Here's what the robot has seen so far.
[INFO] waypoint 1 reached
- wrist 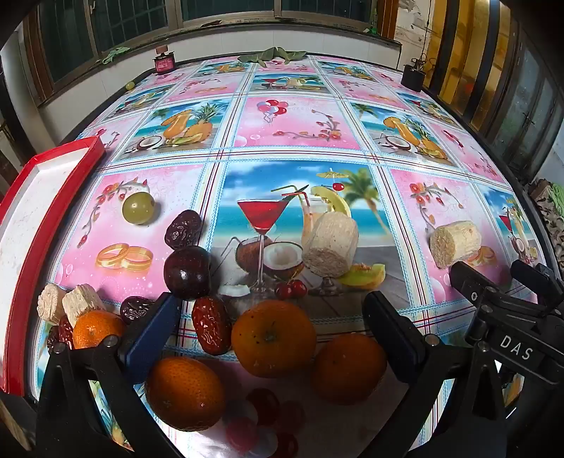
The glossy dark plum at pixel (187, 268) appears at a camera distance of 10 centimeters.
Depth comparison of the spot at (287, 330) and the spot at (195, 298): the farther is the spot at (195, 298).
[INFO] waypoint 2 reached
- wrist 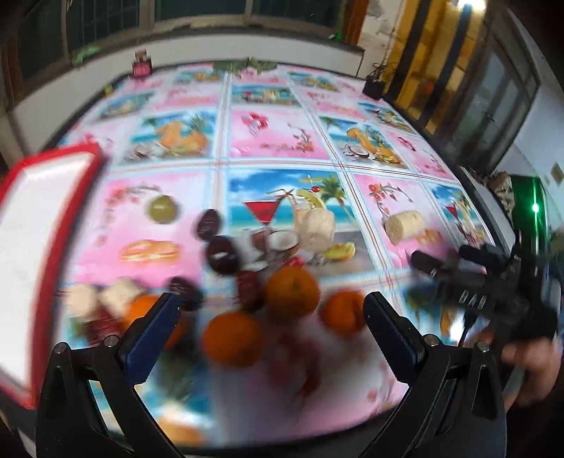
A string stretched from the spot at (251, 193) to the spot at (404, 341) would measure 18 centimeters.
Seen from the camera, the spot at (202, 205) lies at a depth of 19 centimeters.
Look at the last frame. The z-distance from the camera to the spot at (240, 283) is 14 centimeters.
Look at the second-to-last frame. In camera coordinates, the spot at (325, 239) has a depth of 11 centimeters.
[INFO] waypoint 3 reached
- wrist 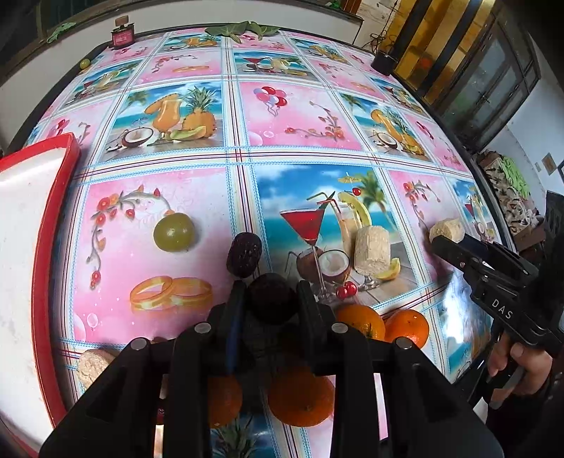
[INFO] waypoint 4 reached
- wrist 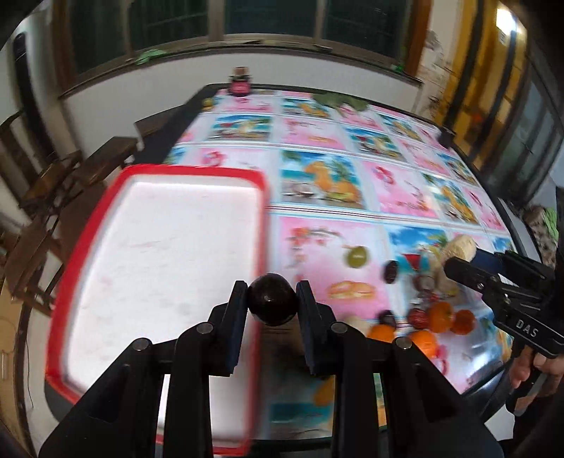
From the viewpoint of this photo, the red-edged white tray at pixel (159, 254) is 21 centimeters away.
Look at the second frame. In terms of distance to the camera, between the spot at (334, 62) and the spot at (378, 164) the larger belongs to the spot at (334, 62).
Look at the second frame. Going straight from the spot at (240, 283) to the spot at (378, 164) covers 25 centimeters.
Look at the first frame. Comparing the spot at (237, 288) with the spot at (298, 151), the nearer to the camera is the spot at (237, 288).
